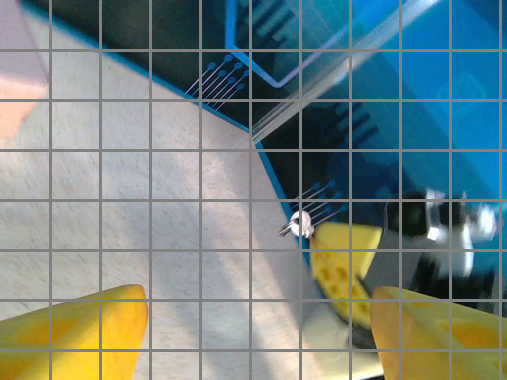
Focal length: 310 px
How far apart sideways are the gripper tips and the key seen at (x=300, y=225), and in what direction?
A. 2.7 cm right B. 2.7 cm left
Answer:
A
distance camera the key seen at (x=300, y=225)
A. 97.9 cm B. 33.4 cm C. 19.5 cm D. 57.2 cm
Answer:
C
